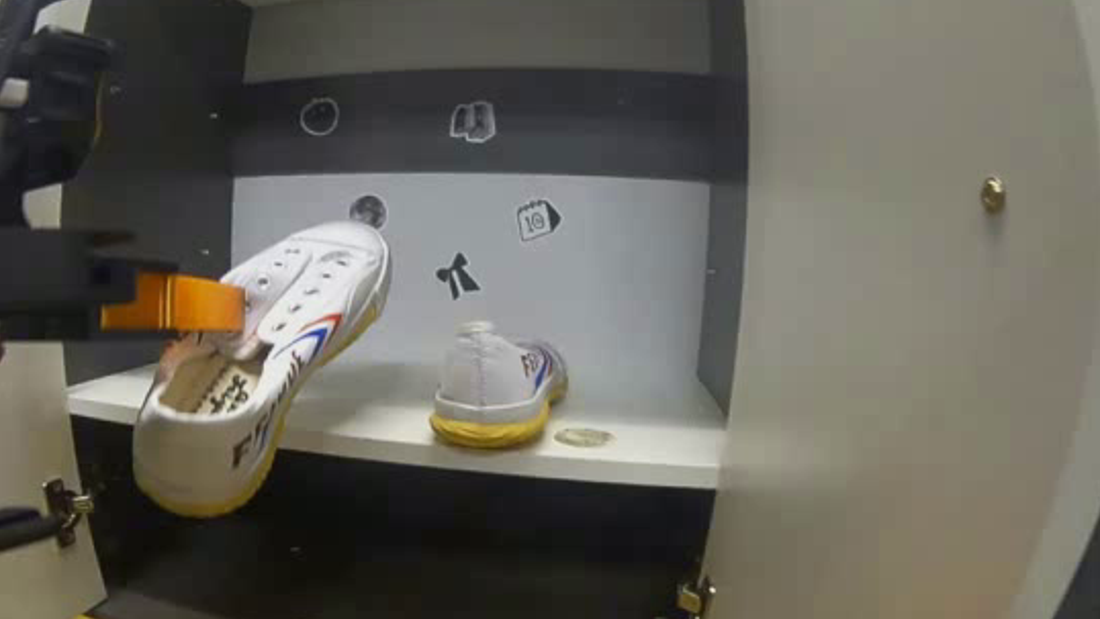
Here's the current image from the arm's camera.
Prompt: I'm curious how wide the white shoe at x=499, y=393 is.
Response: 0.066 metres

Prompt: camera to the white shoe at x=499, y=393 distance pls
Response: 0.362 metres

